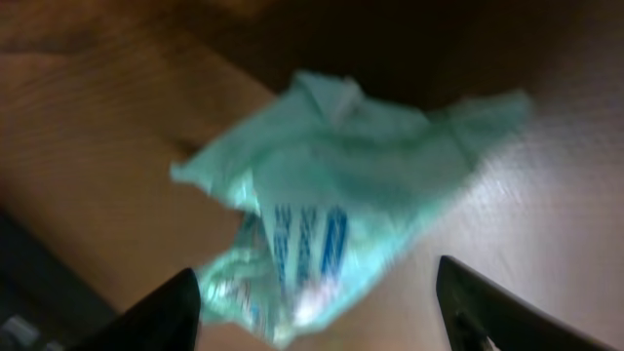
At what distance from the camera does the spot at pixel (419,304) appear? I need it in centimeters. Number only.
14.9
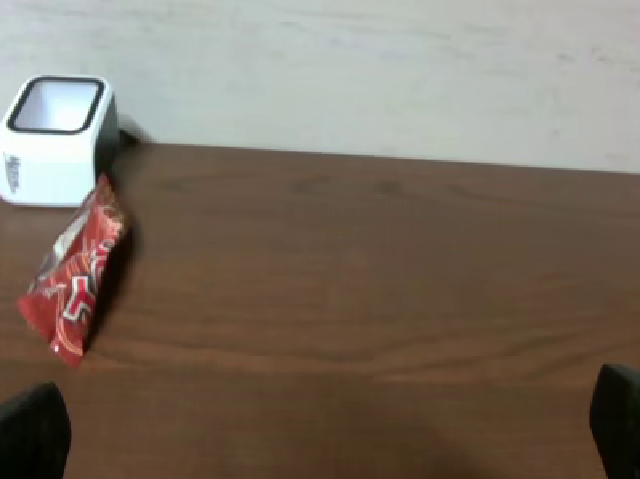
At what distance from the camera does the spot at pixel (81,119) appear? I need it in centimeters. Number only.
46.9
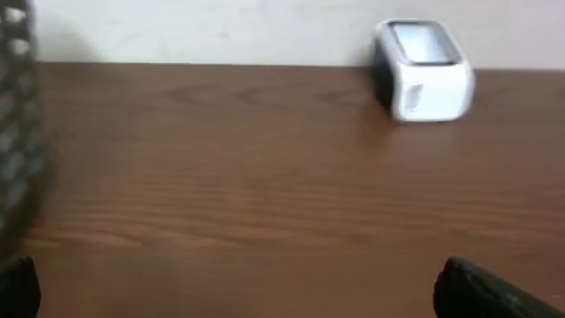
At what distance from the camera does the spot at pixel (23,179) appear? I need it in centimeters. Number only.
28.7
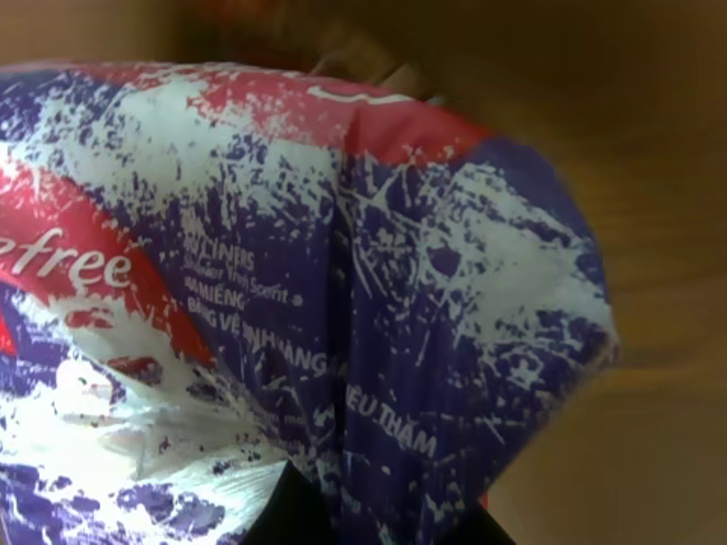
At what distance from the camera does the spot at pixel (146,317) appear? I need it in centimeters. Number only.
8.2
